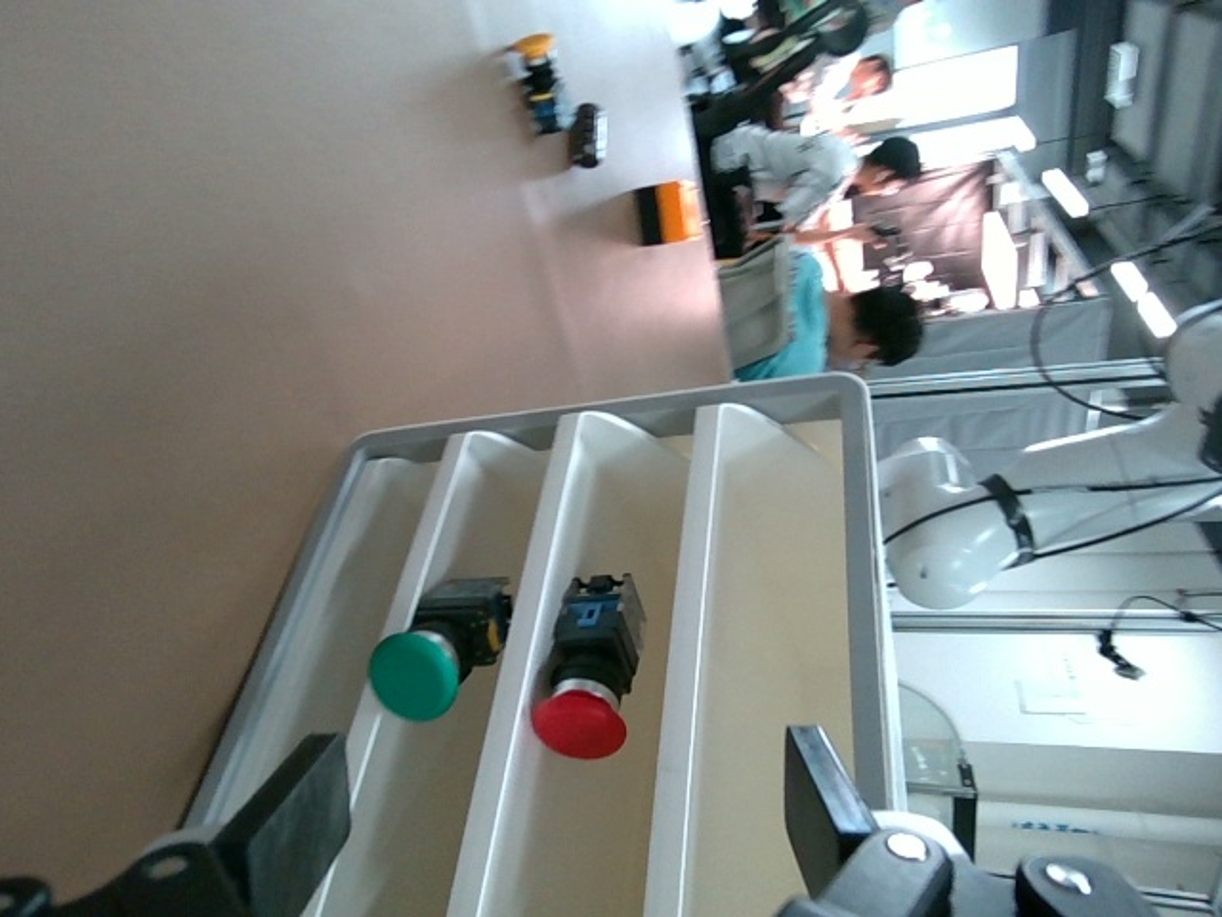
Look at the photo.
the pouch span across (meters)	Not in view
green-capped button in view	Yes
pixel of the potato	Not visible
